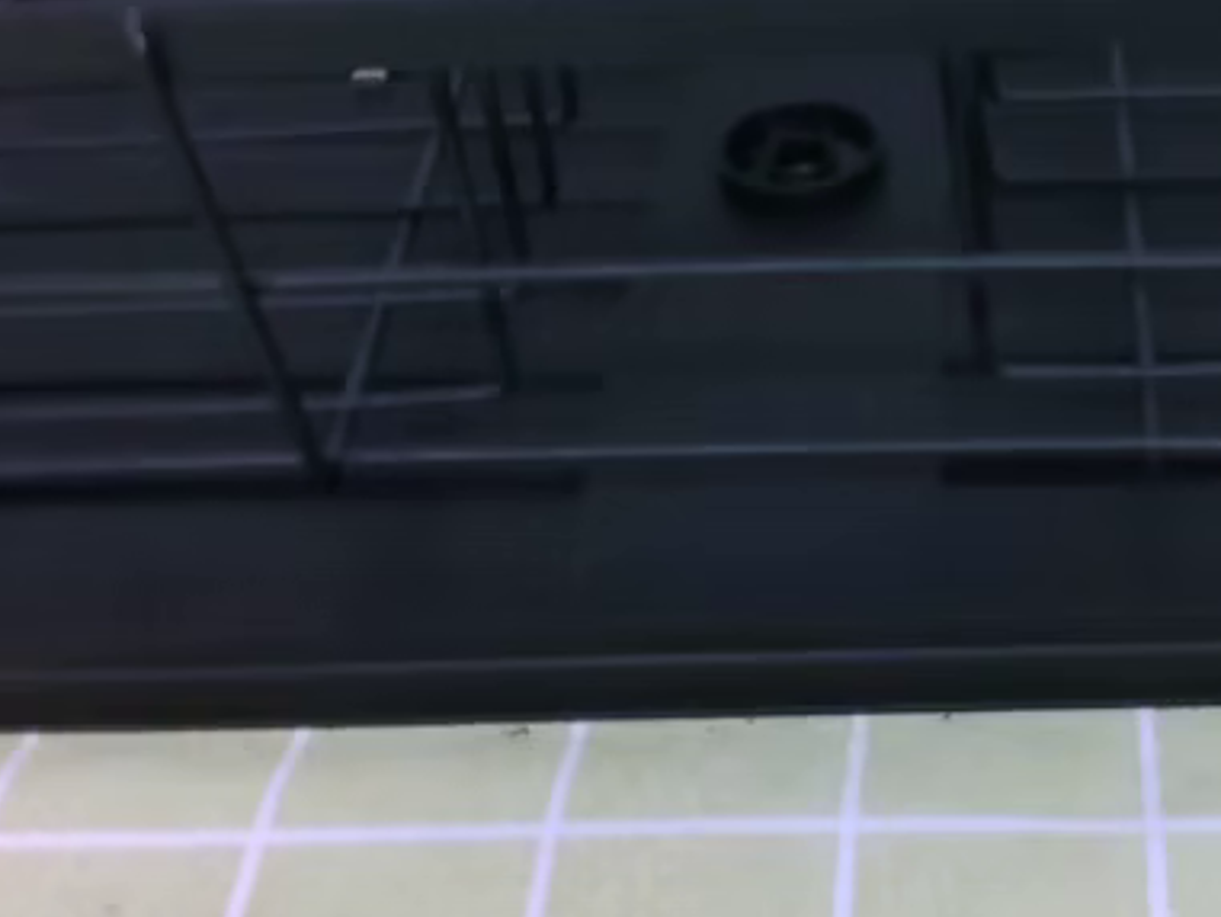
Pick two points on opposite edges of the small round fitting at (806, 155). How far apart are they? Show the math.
Actual span ≈ 3.7 cm
Edge pixels: (718, 172), (876, 143)
Apparent span = √((876 − 718)² + (172 − 143)²) = 161 px
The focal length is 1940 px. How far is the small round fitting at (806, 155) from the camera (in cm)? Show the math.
Distance from the camera = focal length × actual span / apparent span = 1940 × 3.7 / 161 = 44.6 cm
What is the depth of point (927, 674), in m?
0.32
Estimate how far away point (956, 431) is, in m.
0.36
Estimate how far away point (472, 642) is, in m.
0.33
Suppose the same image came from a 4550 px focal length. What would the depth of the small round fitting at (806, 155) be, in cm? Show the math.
Distance from the camera = focal length × actual span / apparent span = 4550 × 3.7 / 161 = 104.6 cm
